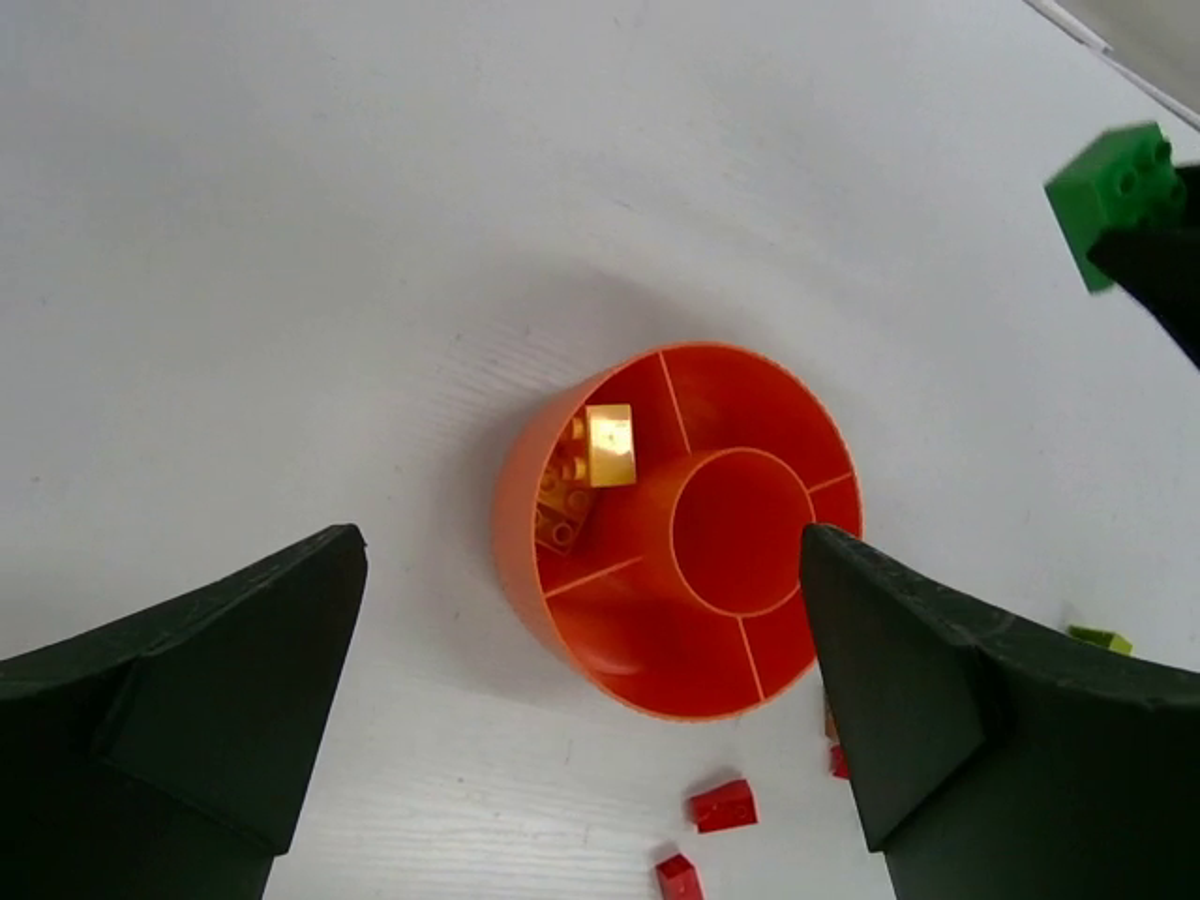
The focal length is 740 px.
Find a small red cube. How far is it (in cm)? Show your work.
Position in the image: (722, 807)
Opposite edges: (691, 815), (753, 800)
Size in the image = sqrt((753 - 691)^2 + (815 - 800)^2) = 64 px
Real size: about 3.3 cm
Depth = focal length * real size / size in the image = 740 * 3.3 / 64 = 38.2 cm
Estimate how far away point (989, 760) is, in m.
0.08
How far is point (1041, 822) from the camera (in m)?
0.07
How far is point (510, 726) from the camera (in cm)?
35.0
